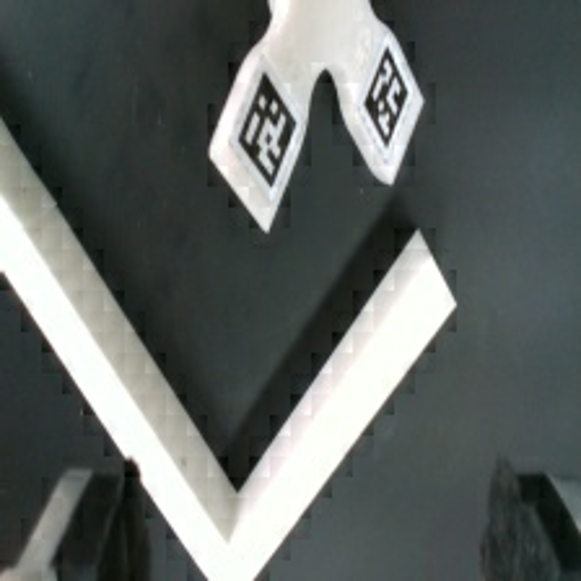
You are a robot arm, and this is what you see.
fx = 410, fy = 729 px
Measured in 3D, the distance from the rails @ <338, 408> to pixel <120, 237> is 0.141 meters.
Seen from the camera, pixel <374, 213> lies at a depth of 0.234 meters.
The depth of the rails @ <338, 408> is 0.225 meters.
